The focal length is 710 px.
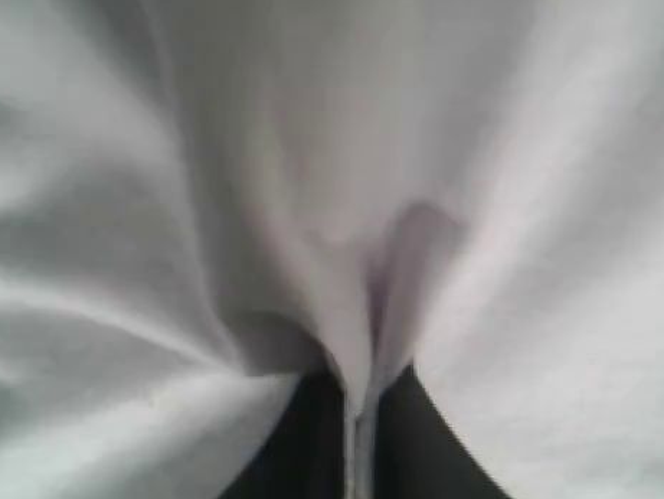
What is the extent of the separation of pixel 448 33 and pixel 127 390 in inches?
3.04

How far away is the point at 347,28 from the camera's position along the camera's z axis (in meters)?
0.09

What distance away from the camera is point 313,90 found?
98 millimetres

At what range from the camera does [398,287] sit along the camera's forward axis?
0.11 metres

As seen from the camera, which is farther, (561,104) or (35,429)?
(35,429)

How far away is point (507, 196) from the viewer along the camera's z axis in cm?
10.7

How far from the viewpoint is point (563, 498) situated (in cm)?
13.7

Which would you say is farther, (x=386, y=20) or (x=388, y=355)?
(x=388, y=355)

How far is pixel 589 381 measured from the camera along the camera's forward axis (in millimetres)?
124

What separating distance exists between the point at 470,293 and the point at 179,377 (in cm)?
5.0

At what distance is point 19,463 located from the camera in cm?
12.8

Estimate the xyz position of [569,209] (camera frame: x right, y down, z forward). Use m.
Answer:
(0.037, -0.006, 0.109)

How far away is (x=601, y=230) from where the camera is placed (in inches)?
4.37

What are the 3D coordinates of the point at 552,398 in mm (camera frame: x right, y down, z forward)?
(39, 26, 125)

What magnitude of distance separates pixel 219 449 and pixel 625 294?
0.07 meters

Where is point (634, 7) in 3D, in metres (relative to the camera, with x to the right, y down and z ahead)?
(0.041, -0.033, 0.095)

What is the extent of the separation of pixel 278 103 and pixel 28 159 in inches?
1.45

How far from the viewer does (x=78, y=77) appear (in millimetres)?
98

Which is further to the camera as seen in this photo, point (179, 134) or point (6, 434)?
point (6, 434)

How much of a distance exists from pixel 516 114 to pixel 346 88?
2.5cm
